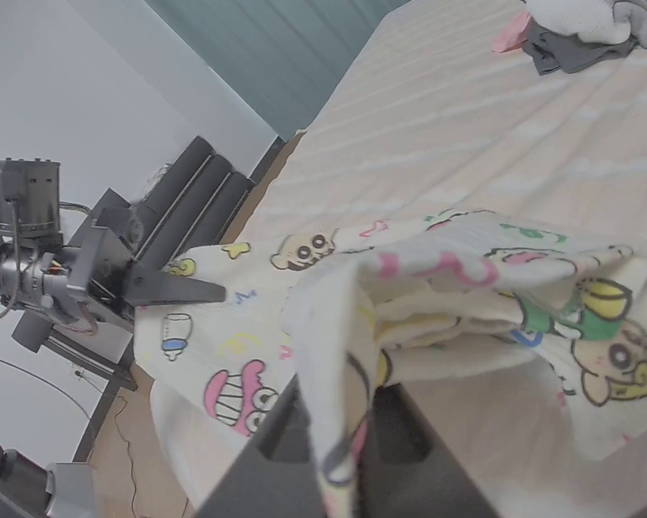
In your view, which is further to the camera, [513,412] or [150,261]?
[150,261]

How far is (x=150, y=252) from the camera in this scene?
1636 mm

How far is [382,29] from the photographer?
85.1cm

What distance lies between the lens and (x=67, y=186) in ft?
4.768

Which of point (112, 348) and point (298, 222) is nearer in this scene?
point (298, 222)

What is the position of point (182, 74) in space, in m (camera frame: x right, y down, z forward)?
(-0.995, -1.215, 1.660)

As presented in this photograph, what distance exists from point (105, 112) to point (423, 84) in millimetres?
1964

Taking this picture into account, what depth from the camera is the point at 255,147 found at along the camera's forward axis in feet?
6.926

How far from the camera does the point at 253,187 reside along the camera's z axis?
2.139 meters

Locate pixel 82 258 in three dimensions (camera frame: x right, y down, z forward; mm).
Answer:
(-165, 7, 172)

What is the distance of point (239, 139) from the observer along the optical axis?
2026mm

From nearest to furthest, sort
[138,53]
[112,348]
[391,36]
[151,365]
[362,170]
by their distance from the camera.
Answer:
[151,365] → [362,170] → [391,36] → [138,53] → [112,348]

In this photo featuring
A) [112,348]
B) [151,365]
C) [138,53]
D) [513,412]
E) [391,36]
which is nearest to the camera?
[513,412]

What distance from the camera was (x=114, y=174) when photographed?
160.1cm

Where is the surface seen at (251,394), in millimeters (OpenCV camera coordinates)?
(-41, 78, 166)

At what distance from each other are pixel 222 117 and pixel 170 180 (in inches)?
23.91

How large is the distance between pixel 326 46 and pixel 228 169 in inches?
42.10

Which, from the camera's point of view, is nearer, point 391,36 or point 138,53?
point 391,36

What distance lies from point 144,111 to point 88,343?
154.2 cm

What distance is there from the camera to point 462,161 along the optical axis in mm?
286

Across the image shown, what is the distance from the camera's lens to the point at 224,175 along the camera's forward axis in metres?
1.963

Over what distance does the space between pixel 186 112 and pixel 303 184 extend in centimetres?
172.9

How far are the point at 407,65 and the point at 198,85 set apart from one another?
1802mm
